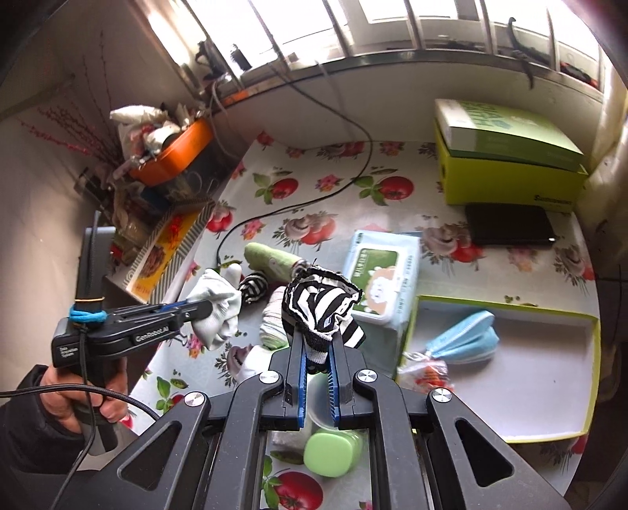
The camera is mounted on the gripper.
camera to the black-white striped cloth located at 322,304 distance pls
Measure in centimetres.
About 12.3 cm from the camera.
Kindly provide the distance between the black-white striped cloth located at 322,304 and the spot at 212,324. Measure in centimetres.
roughly 17.7 cm
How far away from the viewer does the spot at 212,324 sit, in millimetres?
I'd say 247 mm.
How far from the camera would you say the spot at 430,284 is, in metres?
I'd estimate 0.295 m.
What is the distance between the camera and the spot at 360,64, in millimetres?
Approximately 333 mm.
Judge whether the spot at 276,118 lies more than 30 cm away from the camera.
Yep
